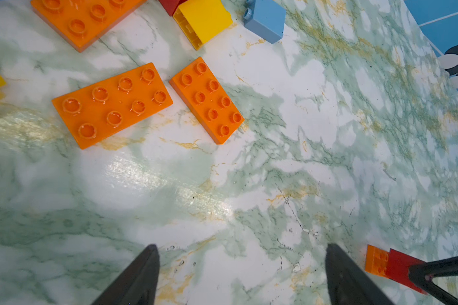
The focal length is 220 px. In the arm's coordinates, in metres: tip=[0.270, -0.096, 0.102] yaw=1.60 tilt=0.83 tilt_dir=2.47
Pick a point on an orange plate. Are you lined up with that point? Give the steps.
Orange plate: pixel (98, 110)
Spot straight below the gripper: (170, 216)
Offset right in the image ≈ -0.052 m
Offset up in the image ≈ 0.069 m
Image right, in the arm's axes = (cos(yaw), sin(yaw)) = (cos(1.60), sin(1.60)) = (-0.029, 1.000)
Image up, in the arm's axes = (-sin(yaw), cos(yaw)) = (-1.000, -0.029)
Move = offset right × image right + offset up × image up = -0.052 × (-0.029, 1.000) + 0.069 × (-1.000, -0.029) = (-0.067, -0.054) m
Goal = tip + move = (0.270, -0.096) + (-0.067, -0.054) = (0.203, -0.150) m
Distance to move = √((-0.067)² + (-0.054)²) = 0.086 m
Lined up (within 0.02 m)? 0.086 ≥ 0.02, so no
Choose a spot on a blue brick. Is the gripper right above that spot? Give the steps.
Blue brick: pixel (264, 16)
Spot straight below the gripper: (170, 216)
Offset right in the image ≈ 0.079 m
Offset up in the image ≈ 0.170 m
Image right, in the arm's axes = (cos(yaw), sin(yaw)) = (cos(1.60), sin(1.60)) = (-0.029, 1.000)
Image up, in the arm's axes = (-sin(yaw), cos(yaw)) = (-1.000, -0.029)
Move = offset right × image right + offset up × image up = 0.079 × (-0.029, 1.000) + 0.170 × (-1.000, -0.029) = (-0.172, 0.074) m
Goal = tip + move = (0.270, -0.096) + (-0.172, 0.074) = (0.098, -0.022) m
Distance to move = √((-0.172)² + 0.074²) = 0.187 m
Lined up (within 0.02 m)? 0.187 ≥ 0.02, so no
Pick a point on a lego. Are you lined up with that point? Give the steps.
Lego: pixel (87, 4)
Spot straight below the gripper: (170, 216)
Offset right in the image ≈ -0.062 m
Offset up in the image ≈ 0.133 m
Image right, in the arm's axes = (cos(yaw), sin(yaw)) = (cos(1.60), sin(1.60)) = (-0.029, 1.000)
Image up, in the arm's axes = (-sin(yaw), cos(yaw)) = (-1.000, -0.029)
Move = offset right × image right + offset up × image up = -0.062 × (-0.029, 1.000) + 0.133 × (-1.000, -0.029) = (-0.131, -0.066) m
Goal = tip + move = (0.270, -0.096) + (-0.131, -0.066) = (0.139, -0.162) m
Distance to move = √((-0.131)² + (-0.066)²) = 0.147 m
Lined up (within 0.02 m)? 0.147 ≥ 0.02, so no
